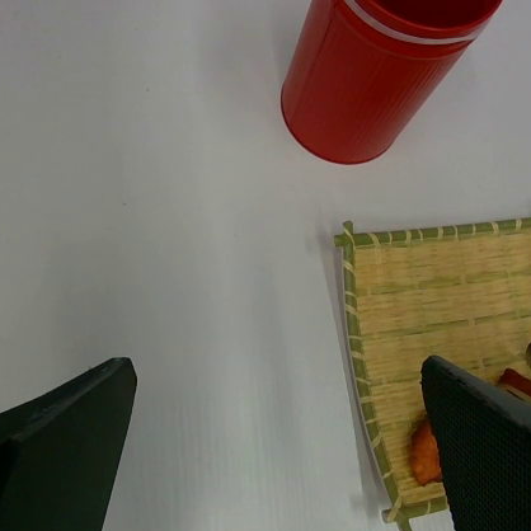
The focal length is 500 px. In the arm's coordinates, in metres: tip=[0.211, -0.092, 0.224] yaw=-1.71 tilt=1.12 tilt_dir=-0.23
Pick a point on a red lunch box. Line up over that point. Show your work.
Red lunch box: at (379, 70)
Where the gripper would land: (222, 402)
Gap right in the picture ≈ 0.081 m
Gap up in the picture ≈ 0.193 m
Picture right, in the arm's axes = (cos(yaw), sin(yaw)) = (cos(-1.71), sin(-1.71)) = (-0.139, -0.990)
Picture up, in the arm's axes = (-sin(yaw), cos(yaw)) = (0.990, -0.139)
Move = gap right · picture right + gap up · picture up = 0.081 · (-0.139, -0.990) + 0.193 · (0.990, -0.139) = (0.180, -0.107) m
New position = tip + move = (0.211, -0.092) + (0.180, -0.107) = (0.391, -0.199) m
Distance to move = √(0.180² + (-0.107)²) = 0.209 m
Lined up before the move (within 0.02 m)? 0.209 ≥ 0.02, so no
